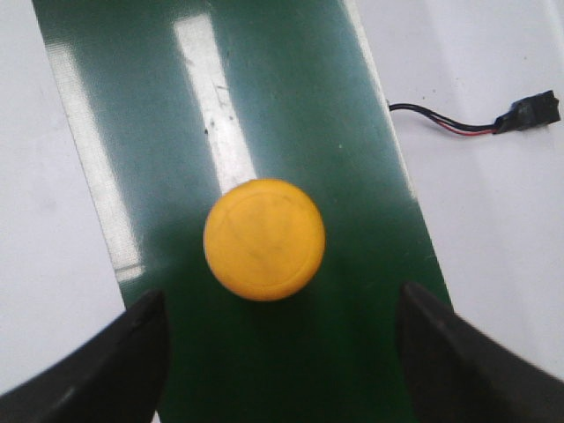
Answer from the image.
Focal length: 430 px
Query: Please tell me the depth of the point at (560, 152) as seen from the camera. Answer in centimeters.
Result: Around 29.0 centimeters.
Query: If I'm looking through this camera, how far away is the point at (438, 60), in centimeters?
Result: The point at (438, 60) sits about 28.6 centimeters away.
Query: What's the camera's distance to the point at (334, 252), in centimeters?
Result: I'd estimate 20.9 centimeters.
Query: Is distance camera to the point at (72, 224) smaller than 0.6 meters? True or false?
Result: true
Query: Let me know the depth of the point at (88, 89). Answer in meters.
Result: Looks like 0.206 meters.
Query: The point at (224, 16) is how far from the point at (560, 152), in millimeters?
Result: 234 millimeters or so.
